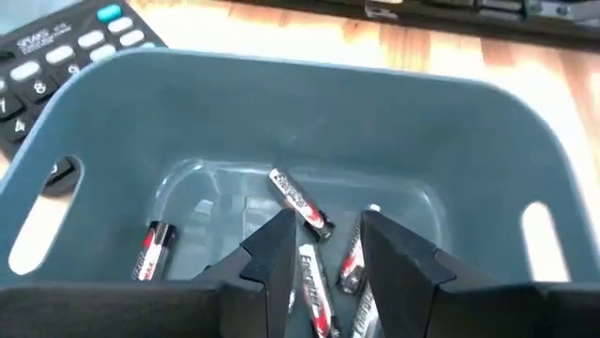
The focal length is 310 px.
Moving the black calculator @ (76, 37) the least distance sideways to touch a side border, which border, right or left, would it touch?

left

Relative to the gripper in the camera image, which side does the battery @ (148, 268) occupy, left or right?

left

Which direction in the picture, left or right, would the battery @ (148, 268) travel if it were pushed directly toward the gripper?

right

